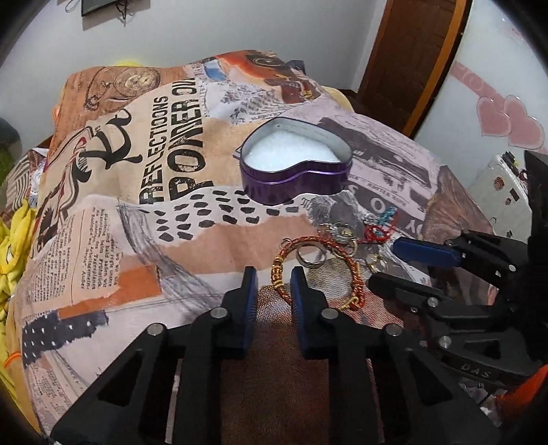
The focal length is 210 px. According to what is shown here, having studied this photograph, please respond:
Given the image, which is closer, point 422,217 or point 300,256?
point 300,256

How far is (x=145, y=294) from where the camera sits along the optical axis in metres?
0.090

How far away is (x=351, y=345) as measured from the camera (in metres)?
0.059

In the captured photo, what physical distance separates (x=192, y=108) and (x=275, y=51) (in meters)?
1.448

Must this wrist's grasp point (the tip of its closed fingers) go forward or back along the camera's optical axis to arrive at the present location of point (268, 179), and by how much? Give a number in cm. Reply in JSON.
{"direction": "forward", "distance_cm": 2.7}

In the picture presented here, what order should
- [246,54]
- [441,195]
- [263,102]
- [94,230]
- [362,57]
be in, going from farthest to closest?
1. [362,57]
2. [246,54]
3. [263,102]
4. [441,195]
5. [94,230]

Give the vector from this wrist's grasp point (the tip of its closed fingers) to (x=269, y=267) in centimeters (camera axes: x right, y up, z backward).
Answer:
(-0.3, 0.4, -0.6)

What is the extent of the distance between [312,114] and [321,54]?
170.0 centimetres

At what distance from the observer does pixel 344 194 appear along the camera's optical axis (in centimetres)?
18.5

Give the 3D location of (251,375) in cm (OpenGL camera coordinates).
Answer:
(-1.1, -7.4, -8.0)

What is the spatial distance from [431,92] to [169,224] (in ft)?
4.180

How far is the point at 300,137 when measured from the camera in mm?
200

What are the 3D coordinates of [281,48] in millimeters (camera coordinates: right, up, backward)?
(51, 1286, -1182)

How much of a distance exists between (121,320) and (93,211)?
88mm

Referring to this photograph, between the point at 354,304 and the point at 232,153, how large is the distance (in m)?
0.188

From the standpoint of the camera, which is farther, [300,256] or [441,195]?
[441,195]

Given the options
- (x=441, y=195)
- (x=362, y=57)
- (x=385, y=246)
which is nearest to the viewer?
(x=385, y=246)

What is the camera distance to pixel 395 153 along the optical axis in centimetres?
23.9

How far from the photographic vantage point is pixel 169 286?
98 mm

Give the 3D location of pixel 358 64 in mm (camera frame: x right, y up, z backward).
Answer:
(857, 1594, -1589)

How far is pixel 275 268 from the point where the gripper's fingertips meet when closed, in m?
0.006

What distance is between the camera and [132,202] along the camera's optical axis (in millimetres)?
148

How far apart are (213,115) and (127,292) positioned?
0.218m

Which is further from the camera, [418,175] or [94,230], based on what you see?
[418,175]

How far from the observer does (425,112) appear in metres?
0.838

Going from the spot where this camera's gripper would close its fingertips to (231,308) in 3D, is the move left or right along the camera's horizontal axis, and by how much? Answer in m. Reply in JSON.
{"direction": "left", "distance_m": 0.018}

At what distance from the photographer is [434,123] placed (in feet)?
2.706
